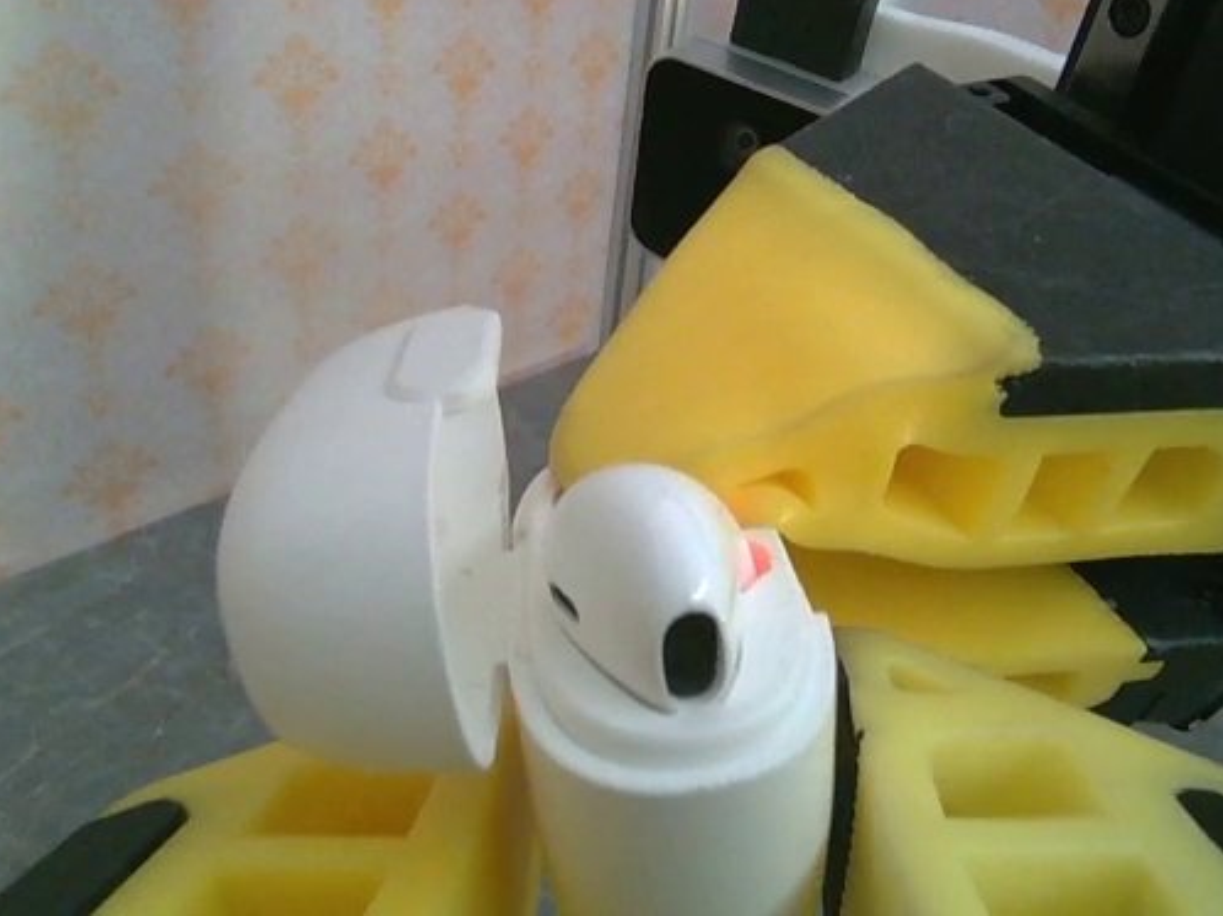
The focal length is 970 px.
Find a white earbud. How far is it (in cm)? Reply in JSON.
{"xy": [637, 541], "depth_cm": 6.0}
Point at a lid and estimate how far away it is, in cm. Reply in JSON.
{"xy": [364, 536], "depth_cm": 5.8}
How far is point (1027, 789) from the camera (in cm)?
6.4
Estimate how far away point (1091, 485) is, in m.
0.083
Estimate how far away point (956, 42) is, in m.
0.156
